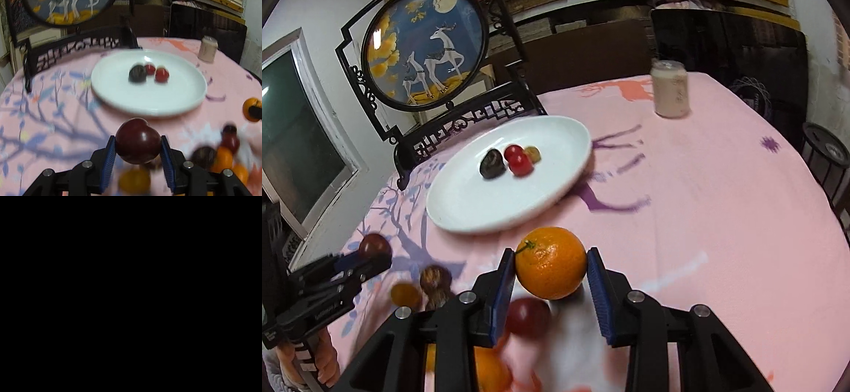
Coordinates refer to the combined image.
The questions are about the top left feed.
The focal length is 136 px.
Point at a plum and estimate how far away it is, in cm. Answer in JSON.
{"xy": [137, 140], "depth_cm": 10.2}
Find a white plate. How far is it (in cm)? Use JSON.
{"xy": [181, 101], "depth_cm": 26.8}
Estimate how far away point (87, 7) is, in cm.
31.0
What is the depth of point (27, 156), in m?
0.162
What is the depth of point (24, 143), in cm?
17.8
